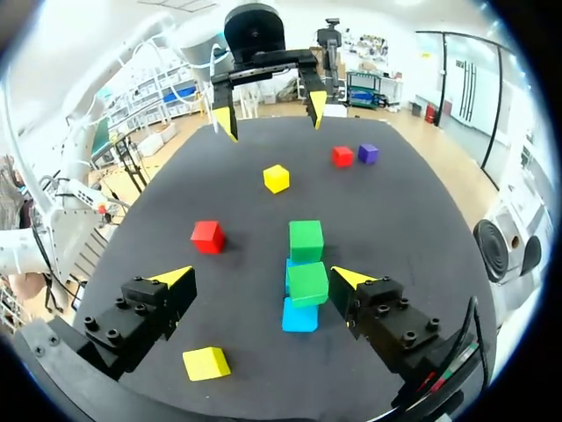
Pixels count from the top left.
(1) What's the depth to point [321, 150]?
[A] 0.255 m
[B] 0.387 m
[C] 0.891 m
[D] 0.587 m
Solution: B
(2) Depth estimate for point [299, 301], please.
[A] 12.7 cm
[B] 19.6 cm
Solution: A
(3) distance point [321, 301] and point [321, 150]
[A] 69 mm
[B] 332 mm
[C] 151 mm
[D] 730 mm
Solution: B
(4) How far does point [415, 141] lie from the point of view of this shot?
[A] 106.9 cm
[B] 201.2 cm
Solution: B
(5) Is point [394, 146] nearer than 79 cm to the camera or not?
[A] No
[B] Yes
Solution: B
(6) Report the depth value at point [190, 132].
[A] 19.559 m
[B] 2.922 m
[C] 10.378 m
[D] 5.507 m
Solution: B
